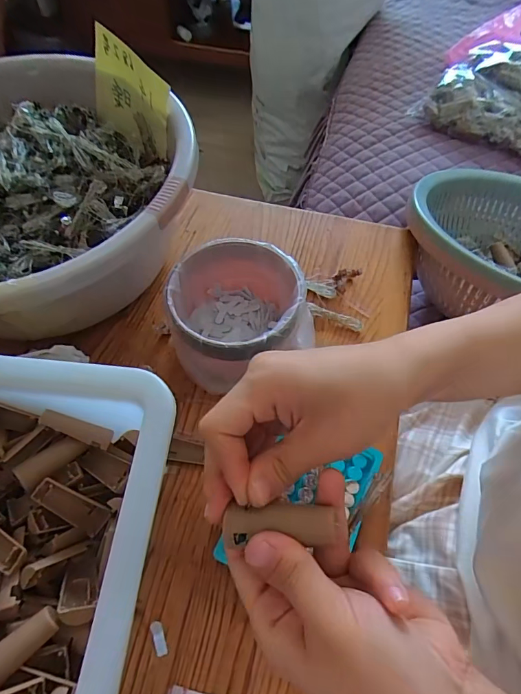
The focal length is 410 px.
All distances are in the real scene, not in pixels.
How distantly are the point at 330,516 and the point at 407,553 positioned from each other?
194 mm

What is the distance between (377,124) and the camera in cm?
75.6

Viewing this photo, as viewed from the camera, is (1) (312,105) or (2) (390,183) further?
(1) (312,105)

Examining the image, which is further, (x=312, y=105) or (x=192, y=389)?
(x=312, y=105)

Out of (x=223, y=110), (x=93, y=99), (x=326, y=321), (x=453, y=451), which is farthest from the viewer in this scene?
(x=223, y=110)

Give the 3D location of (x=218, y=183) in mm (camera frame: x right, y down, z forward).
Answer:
(-154, -599, 1514)

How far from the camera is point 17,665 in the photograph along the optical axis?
0.701 ft

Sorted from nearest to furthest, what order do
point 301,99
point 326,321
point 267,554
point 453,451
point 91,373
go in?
1. point 267,554
2. point 91,373
3. point 453,451
4. point 326,321
5. point 301,99

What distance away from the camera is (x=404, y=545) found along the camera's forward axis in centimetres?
34.0

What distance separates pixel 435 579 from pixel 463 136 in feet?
2.288

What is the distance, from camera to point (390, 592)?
0.166 meters

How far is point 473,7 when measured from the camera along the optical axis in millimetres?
1003

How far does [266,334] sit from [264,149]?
3.616ft

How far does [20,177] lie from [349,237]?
0.348 meters

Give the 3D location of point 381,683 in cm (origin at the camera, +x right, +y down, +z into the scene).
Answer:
(4.3, 12.0, 14.8)

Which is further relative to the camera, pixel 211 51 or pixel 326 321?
pixel 211 51

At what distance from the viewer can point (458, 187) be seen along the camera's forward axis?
0.553 metres

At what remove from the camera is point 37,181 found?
1.246ft

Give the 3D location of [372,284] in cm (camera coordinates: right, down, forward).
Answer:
(12.5, -7.0, 46.4)

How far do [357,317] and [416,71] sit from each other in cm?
69.2

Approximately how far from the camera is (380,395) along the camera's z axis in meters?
0.190

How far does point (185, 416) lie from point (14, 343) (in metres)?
0.183

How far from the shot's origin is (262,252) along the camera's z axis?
1.267 ft
